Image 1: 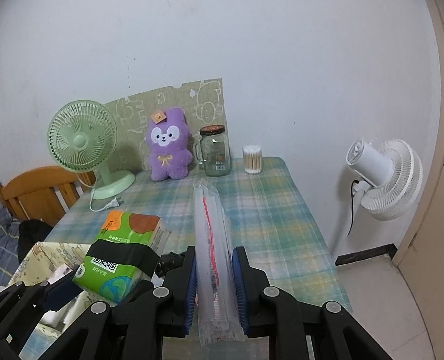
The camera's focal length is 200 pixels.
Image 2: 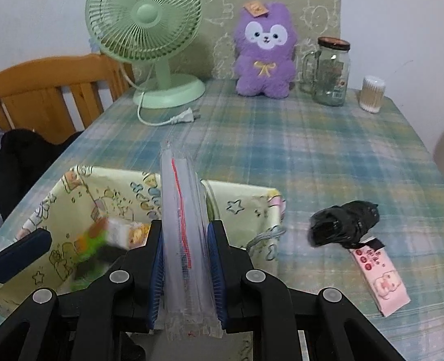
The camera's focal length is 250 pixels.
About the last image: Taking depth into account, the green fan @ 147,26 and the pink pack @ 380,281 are 0.490 meters apart.
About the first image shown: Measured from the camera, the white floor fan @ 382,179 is 0.502 meters away.
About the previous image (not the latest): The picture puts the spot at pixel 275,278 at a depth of 0.279 meters.
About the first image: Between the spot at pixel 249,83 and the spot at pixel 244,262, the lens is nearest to the spot at pixel 244,262.
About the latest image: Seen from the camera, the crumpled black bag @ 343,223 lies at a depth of 0.225 meters.
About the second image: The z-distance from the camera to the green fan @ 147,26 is 0.358 meters.
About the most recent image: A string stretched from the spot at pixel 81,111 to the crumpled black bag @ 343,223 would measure 0.816 meters.
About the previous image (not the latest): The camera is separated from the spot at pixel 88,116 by 0.446 meters.
